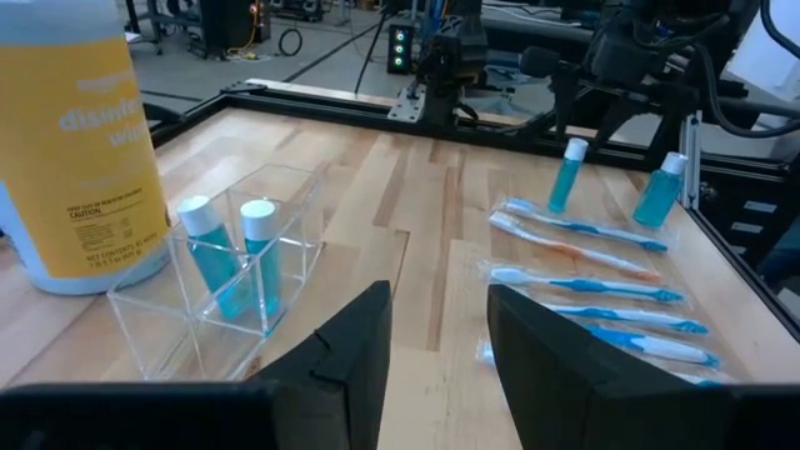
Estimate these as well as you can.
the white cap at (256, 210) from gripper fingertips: 21.2 cm
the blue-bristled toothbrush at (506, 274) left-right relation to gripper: right
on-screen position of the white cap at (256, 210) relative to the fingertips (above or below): above
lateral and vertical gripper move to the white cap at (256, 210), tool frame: left 11.5 cm / down 3.0 cm
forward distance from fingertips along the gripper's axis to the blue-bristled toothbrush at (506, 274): 25.9 cm
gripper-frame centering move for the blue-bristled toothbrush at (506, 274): right 8.9 cm / down 12.0 cm
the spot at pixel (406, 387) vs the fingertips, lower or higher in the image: lower
